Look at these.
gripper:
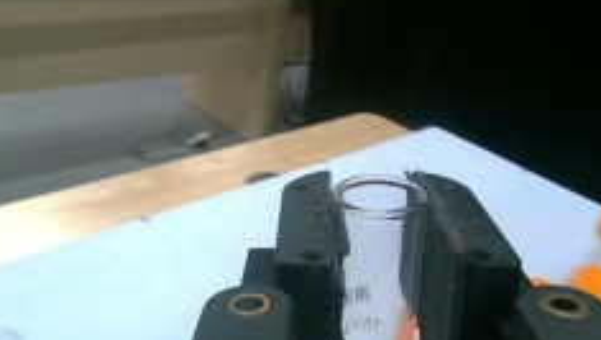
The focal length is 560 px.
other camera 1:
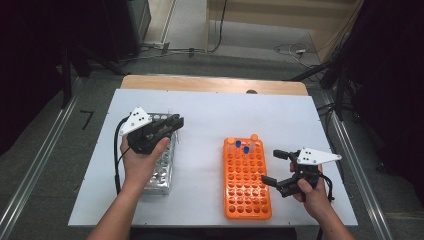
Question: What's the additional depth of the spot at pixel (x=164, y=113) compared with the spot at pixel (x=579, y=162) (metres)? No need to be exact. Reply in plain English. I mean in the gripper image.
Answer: By about 1.1 meters.

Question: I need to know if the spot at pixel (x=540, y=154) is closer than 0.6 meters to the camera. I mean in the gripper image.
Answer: no

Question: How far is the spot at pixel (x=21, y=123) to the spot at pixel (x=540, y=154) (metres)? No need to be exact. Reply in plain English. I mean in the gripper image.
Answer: Looks like 1.7 meters.

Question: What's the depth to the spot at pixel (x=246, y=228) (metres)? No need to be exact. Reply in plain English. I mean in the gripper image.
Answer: The camera is 0.4 meters from the spot at pixel (x=246, y=228).

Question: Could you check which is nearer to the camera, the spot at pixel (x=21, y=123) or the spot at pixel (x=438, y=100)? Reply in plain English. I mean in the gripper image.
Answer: It looks like the spot at pixel (x=438, y=100) is nearer.

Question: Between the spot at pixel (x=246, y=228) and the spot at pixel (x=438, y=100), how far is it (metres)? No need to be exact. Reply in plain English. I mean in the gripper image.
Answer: My estimate is 1.1 meters.

